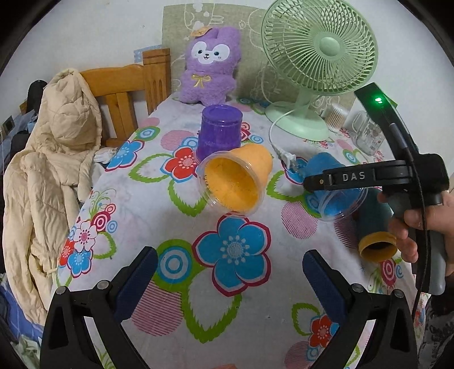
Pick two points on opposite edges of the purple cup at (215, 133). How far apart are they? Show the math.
True size: about 5.7 cm
Edges: (198, 132), (241, 135)
Size in pixels = sqrt((241 - 198)^2 + (135 - 132)^2) = 43 px
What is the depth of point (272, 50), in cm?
21.1
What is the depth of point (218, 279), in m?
0.162
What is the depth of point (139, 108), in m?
0.478
